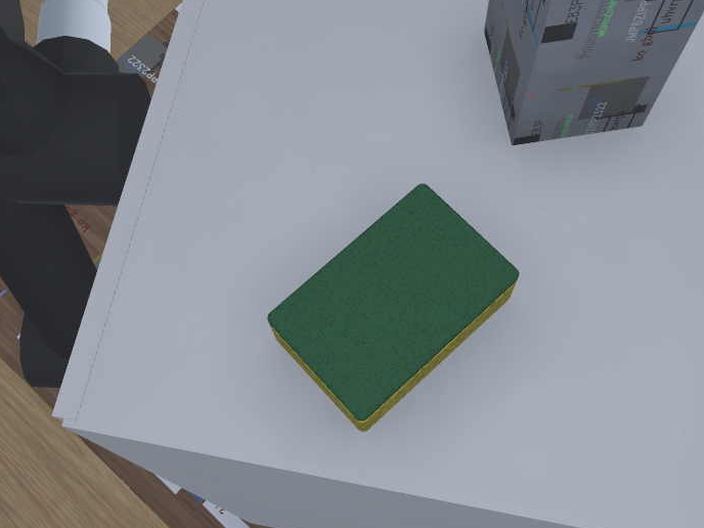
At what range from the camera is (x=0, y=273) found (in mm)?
696

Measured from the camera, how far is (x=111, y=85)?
58.2 centimetres

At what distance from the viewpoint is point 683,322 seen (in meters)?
0.400

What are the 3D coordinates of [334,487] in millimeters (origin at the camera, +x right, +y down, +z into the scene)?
(-9, 106, 414)

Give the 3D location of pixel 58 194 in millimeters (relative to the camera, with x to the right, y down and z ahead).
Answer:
(-202, -48, 596)

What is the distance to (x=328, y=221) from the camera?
425 mm

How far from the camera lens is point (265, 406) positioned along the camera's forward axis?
0.394 meters

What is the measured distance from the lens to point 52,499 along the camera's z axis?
1.868m

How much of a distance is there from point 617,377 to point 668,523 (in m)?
0.064

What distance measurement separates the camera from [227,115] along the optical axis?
44.8cm

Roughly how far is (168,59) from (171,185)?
0.245ft

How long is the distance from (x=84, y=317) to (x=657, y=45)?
11.24 inches

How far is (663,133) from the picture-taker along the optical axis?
0.435m

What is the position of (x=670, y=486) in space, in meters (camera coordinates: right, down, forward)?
(0.136, 0.095, 0.375)

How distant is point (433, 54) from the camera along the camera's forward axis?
0.456m
